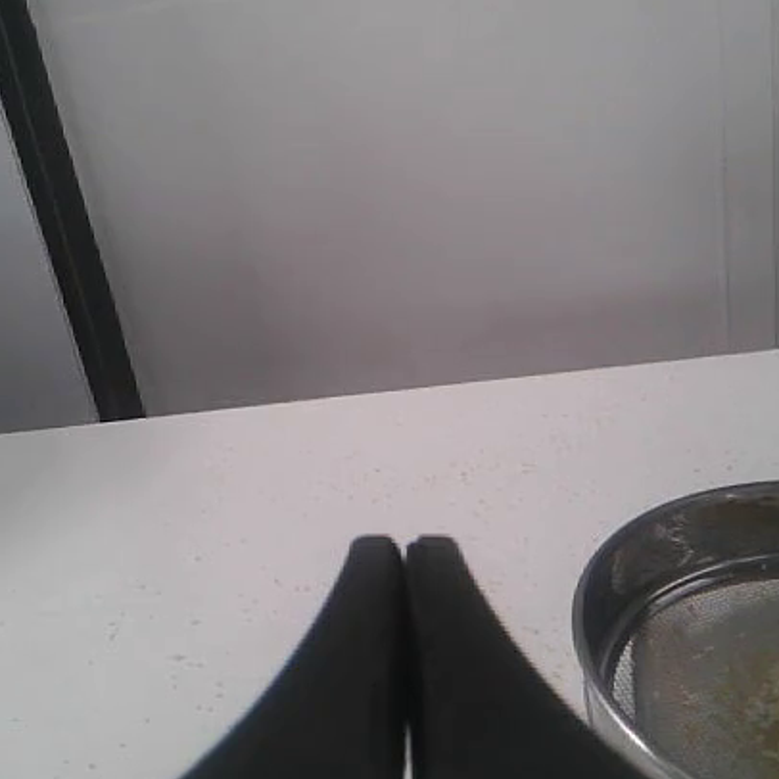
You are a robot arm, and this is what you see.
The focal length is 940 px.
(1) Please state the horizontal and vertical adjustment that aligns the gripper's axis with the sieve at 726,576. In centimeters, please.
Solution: right: 15.5 and down: 18.0
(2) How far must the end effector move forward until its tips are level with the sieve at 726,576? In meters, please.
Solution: 0.276
